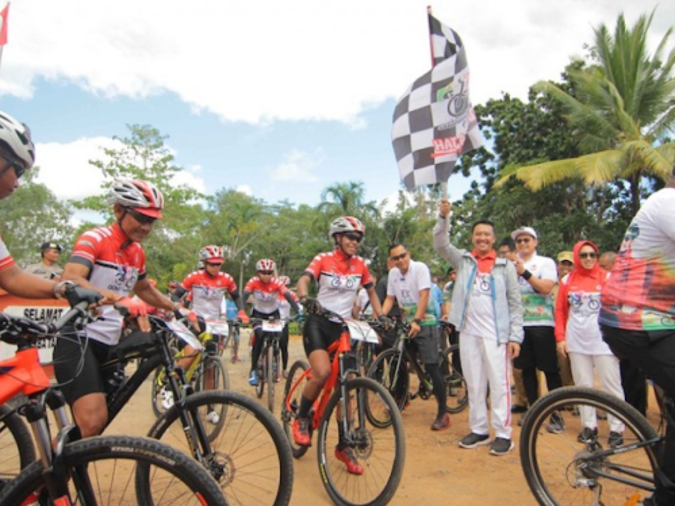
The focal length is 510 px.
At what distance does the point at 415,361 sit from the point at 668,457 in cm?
384

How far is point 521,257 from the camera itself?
621 cm

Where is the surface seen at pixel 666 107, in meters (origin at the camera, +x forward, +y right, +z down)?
(16.82, 10.87, -4.81)

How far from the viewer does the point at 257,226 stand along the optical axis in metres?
39.5

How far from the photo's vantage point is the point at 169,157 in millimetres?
26924

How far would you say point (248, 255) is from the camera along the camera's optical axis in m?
42.0

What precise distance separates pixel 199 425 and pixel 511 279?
11.0 ft

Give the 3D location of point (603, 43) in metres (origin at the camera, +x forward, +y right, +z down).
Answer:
(17.68, 9.25, -7.25)

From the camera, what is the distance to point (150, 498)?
2478mm

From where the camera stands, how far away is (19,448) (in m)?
3.00

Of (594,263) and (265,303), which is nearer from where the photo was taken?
(594,263)

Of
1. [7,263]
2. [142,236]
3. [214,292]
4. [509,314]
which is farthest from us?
[214,292]

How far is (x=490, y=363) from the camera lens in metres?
4.81

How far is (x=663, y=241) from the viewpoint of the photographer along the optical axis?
8.49 feet

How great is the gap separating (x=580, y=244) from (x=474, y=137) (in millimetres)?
1586

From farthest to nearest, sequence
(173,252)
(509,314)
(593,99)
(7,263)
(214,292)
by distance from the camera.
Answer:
(173,252)
(593,99)
(214,292)
(509,314)
(7,263)

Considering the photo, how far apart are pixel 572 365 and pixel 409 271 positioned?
2169 mm

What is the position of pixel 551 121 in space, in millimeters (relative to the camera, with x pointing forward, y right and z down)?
(19088, 8003, -4935)

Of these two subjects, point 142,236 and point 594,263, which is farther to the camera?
point 594,263

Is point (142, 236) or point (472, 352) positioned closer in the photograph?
point (142, 236)

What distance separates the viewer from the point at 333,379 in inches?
164

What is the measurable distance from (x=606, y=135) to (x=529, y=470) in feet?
54.0

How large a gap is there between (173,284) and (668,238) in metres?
6.65
